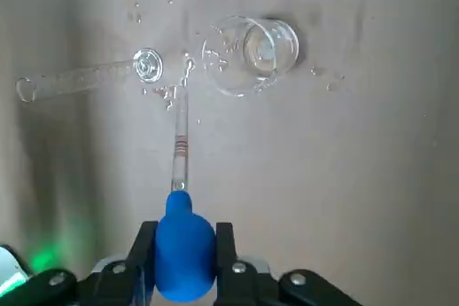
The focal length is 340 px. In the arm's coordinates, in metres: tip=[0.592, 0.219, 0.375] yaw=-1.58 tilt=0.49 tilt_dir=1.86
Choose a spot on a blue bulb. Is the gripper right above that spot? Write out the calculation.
Blue bulb: at (184, 255)
Going straight down, the gripper lands at: (324, 96)
Error right in the picture ≈ 0.011 m (measured in the arm's xy plane; from this camera angle, the point appears left of the landing spot)
Error up in the picture ≈ 0.010 m (measured in the arm's xy plane; from this camera angle, the point appears below the landing spot)
Picture right, in the arm's axes = (cos(yaw), sin(yaw)) = (cos(-1.58), sin(-1.58)) = (-0.009, -1.000)
Picture up, in the arm's axes = (-sin(yaw), cos(yaw)) = (1.000, -0.009)
Move = error right · picture right + error up · picture up = 0.011 · (-0.009, -1.000) + 0.010 · (1.000, -0.009) = (0.010, -0.011) m
New position = tip + move = (0.592, 0.219) + (0.010, -0.011) = (0.602, 0.208) m
Length of the move = √(0.010² + (-0.011)²) = 0.015 m
Lined up (within 0.02 m)? 0.015 < 0.02, so yes
